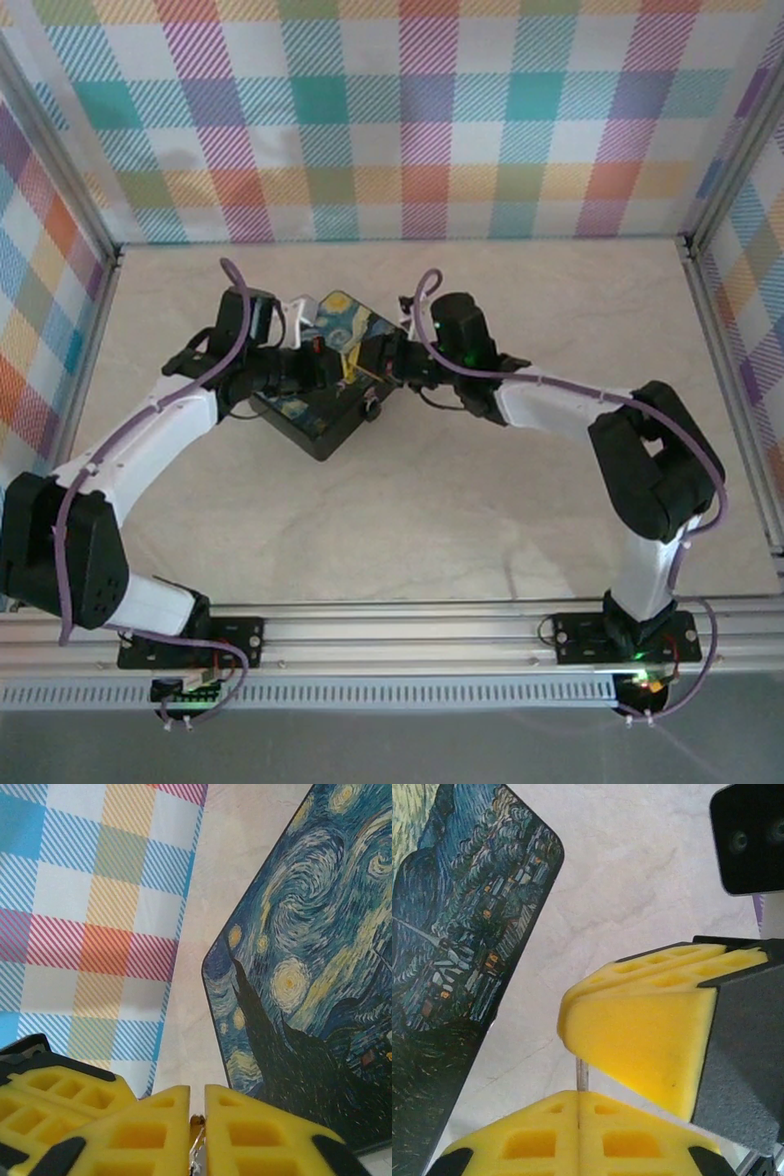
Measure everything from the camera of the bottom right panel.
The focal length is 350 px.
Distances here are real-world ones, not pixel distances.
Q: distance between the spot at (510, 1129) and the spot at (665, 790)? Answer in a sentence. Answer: The 3D distance between the spot at (510, 1129) and the spot at (665, 790) comes to 53.0 cm.
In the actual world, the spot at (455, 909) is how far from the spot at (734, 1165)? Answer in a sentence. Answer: The distance from the spot at (455, 909) to the spot at (734, 1165) is 52.6 cm.
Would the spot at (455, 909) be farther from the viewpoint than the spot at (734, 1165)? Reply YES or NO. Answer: NO.
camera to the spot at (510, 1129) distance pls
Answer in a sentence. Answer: In this image, the depth of the spot at (510, 1129) is roughly 6.9 cm.
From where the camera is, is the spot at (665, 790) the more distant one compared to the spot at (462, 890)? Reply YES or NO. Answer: YES.
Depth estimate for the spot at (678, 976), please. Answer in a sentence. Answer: The spot at (678, 976) has a depth from the camera of 10.0 cm.
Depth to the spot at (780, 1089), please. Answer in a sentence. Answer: Judging by eye, the spot at (780, 1089) is 10.2 cm from the camera.
